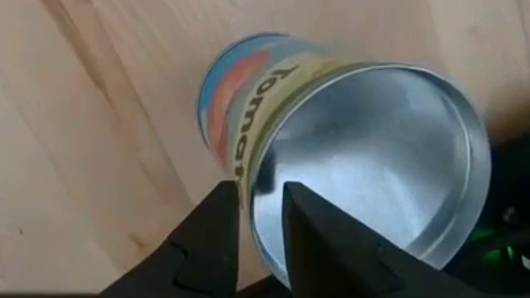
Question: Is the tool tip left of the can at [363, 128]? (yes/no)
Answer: yes

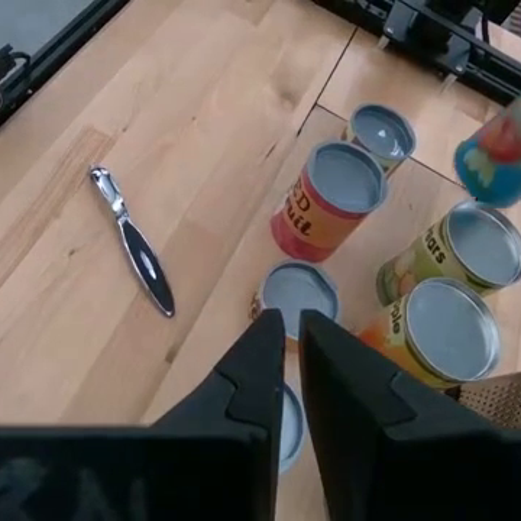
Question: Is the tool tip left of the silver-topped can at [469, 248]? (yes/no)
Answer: yes

